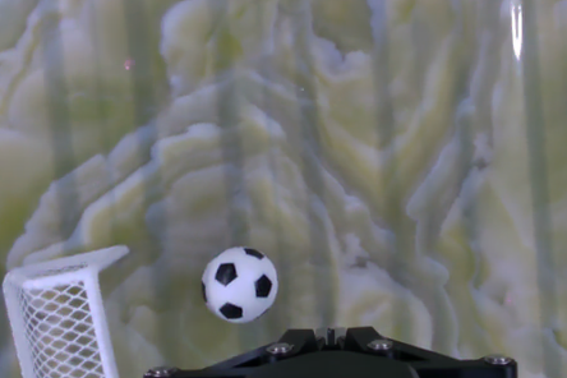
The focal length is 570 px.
The real-world width of the ball is close to 3.4 centimeters.
